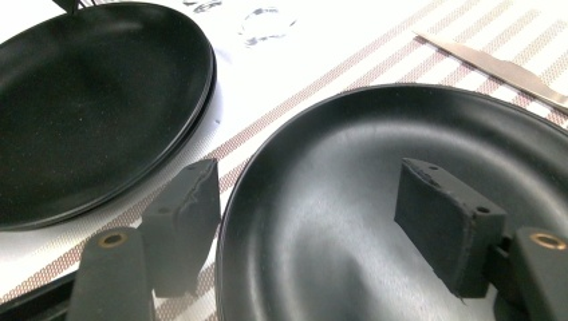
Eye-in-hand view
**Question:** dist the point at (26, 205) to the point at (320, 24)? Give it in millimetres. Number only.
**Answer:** 264

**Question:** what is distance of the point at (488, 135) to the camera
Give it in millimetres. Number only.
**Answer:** 176

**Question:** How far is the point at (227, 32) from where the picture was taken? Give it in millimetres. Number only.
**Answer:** 281

